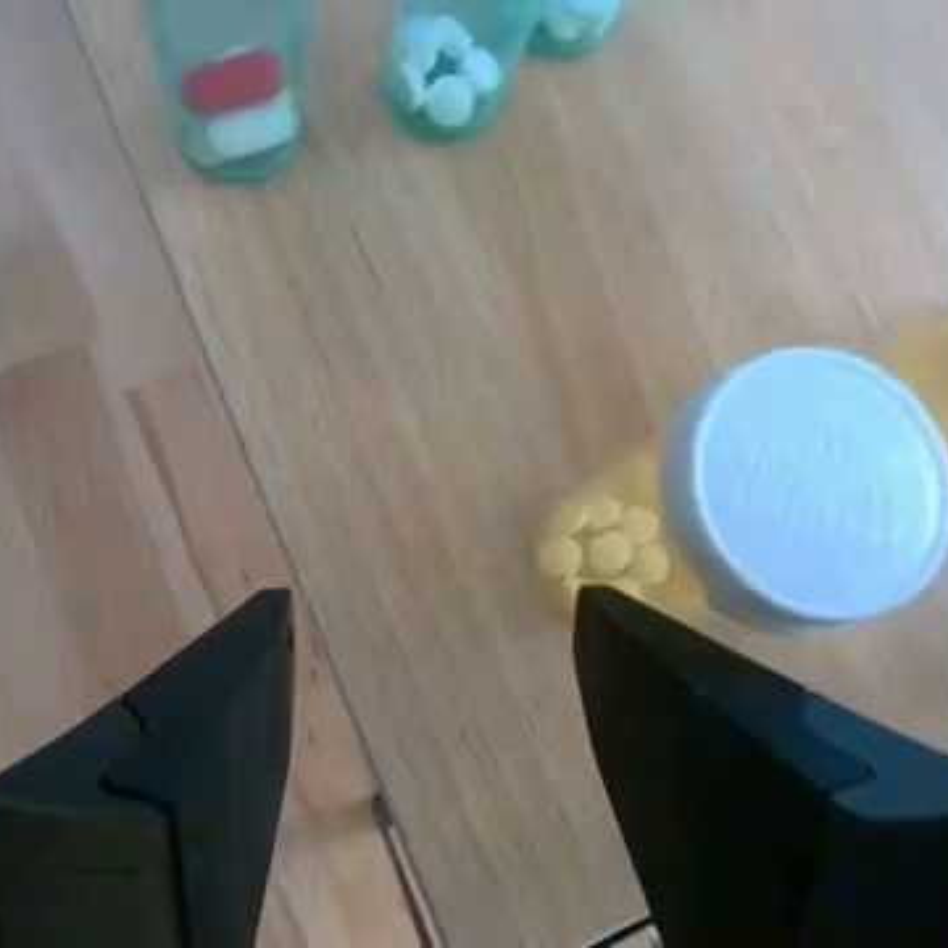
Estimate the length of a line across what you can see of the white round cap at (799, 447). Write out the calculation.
Real size: about 2.6 cm
Opposite edges: (775, 351), (843, 622)
Size in the image = sqrt((843 - 775)^2 + (622 - 351)^2) = 279 px
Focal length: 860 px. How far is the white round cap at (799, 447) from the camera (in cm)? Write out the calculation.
Depth = focal length * real size / size in the image = 860 * 2.6 / 279 = 8.0 cm
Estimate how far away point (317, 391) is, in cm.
14.1
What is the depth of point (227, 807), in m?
0.072
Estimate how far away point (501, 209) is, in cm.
15.1
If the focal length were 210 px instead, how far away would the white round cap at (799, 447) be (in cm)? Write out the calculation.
Depth = focal length * real size / size in the image = 210 * 2.6 / 279 = 2.0 cm
